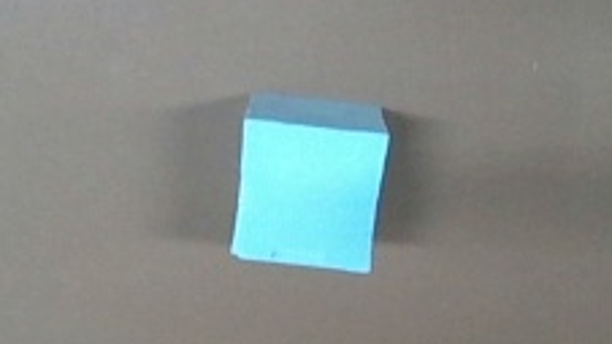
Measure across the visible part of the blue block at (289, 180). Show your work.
Actual size ~ 5.5 cm
Edges: (242, 176), (376, 190)
Size in the image = sqrt((376 - 242)**2 + (190 - 176)**2) = 135 px
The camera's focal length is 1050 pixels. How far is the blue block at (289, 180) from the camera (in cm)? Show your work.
Depth = focal length * actual size / size in the image = 1050 * 5.5 / 135 = 42.8 cm
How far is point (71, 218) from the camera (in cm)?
49.9
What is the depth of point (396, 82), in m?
0.480
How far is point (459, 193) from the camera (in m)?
0.492
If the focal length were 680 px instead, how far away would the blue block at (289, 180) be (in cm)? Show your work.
Depth = focal length * actual size / size in the image = 680 * 5.5 / 135 = 27.7 cm
